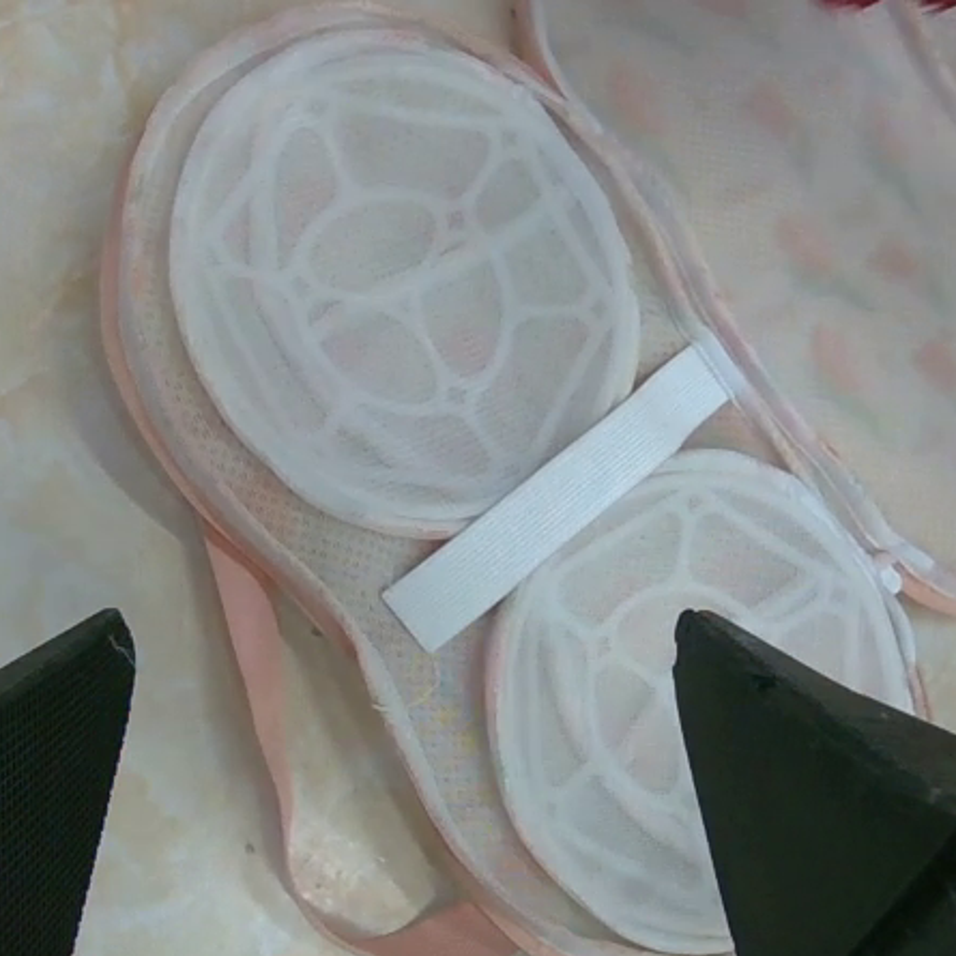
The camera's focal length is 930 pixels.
Q1. Do we move right or left to line up with the peach-pink strap seen at (447, 944)?
A1. right

